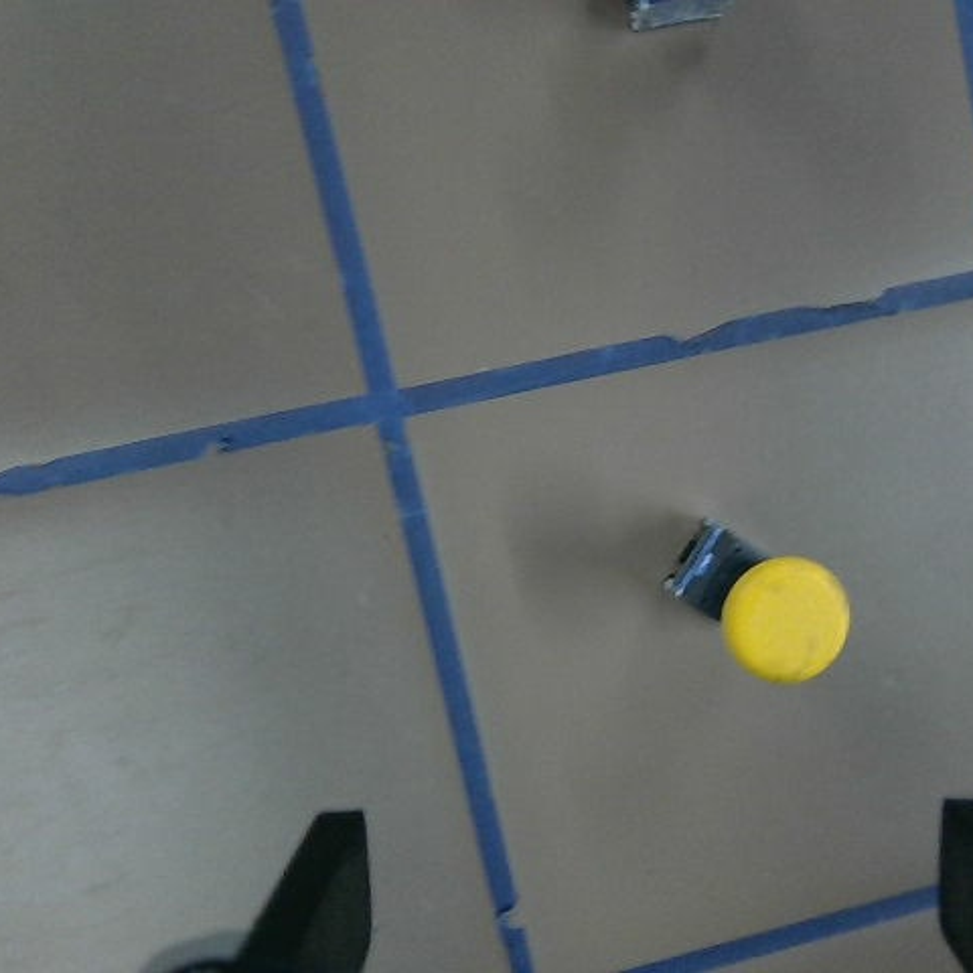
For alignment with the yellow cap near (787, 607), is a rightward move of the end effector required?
Yes
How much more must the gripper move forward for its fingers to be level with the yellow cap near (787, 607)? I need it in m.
0.120 m
